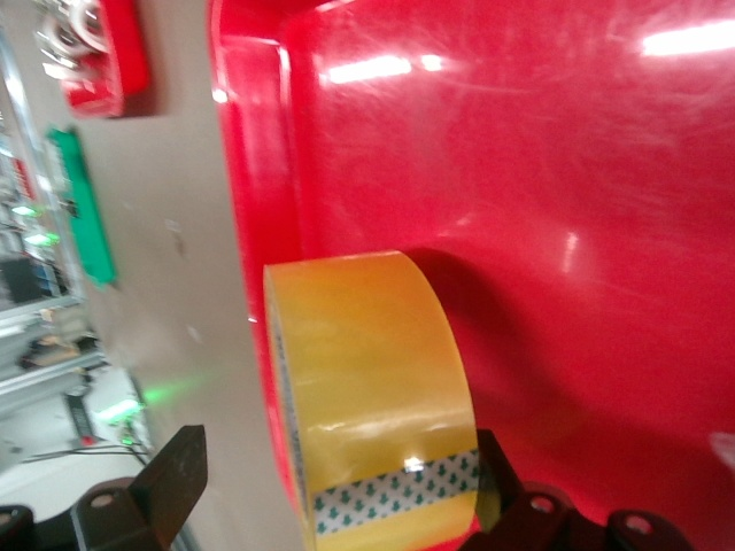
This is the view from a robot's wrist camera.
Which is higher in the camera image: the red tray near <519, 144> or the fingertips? The red tray near <519, 144>
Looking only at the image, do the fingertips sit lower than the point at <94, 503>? No
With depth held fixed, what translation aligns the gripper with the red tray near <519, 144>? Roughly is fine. 6 cm to the right / 10 cm up
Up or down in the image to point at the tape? Up
